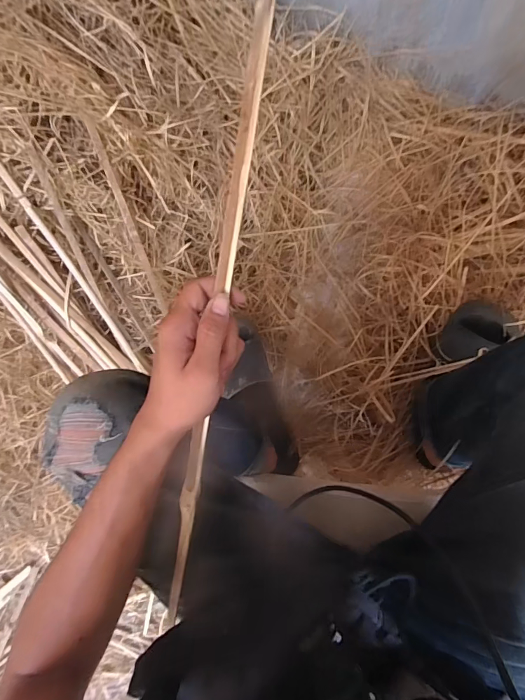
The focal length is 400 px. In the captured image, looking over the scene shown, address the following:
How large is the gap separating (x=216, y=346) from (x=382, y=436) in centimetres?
56.5

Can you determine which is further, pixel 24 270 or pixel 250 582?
pixel 24 270

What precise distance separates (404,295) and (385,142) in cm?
33.9

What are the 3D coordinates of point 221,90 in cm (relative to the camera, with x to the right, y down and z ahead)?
(-6.9, -44.3, 67.8)

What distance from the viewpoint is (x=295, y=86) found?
2.320ft

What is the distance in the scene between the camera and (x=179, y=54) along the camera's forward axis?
26.14 inches

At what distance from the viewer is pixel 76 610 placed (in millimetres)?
336

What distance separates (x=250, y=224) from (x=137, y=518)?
1.985 ft

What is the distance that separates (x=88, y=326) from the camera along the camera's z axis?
720 millimetres

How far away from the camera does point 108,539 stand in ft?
1.111

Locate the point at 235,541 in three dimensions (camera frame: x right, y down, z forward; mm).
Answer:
(-31, 222, 460)

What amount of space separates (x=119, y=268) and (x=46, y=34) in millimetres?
326

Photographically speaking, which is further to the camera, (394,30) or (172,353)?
(394,30)

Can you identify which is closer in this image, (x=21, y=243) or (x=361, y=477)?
(x=21, y=243)

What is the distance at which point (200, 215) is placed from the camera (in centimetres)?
72.6

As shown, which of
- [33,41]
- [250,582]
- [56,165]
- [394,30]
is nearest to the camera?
[250,582]

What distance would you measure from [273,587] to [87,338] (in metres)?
0.515

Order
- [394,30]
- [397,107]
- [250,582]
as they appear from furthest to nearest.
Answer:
[397,107], [394,30], [250,582]

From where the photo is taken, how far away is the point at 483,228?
0.657 m

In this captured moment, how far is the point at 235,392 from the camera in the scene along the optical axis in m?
0.785

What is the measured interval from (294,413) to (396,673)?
0.512 m

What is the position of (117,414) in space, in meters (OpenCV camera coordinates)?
(-0.139, 0.062, 0.386)

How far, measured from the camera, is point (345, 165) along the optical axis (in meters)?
0.859
